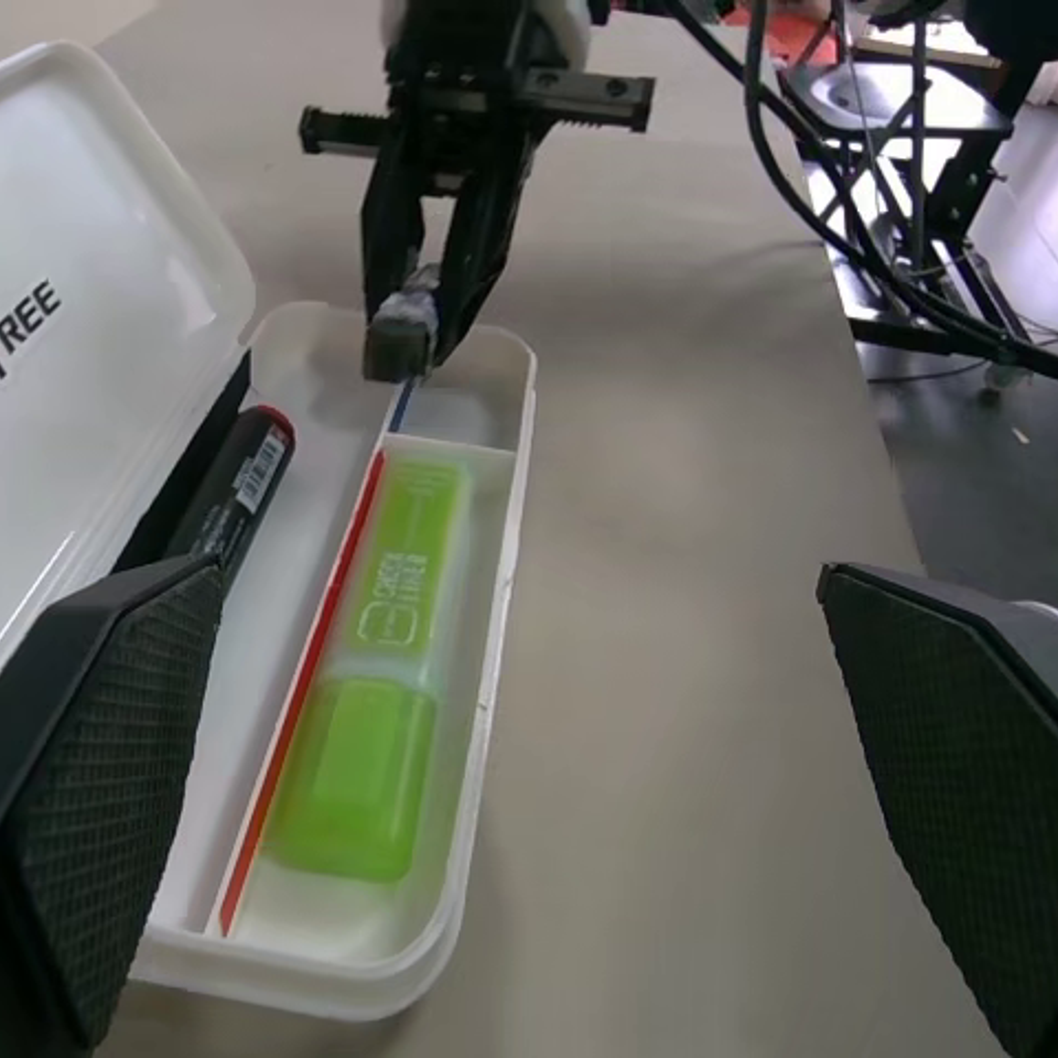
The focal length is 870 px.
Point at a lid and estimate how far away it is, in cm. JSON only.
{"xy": [12, 298], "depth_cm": 19.4}
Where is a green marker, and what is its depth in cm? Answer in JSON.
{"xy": [344, 821], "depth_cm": 15.2}
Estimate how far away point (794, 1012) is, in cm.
14.6
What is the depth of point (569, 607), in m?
0.213
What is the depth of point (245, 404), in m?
0.244
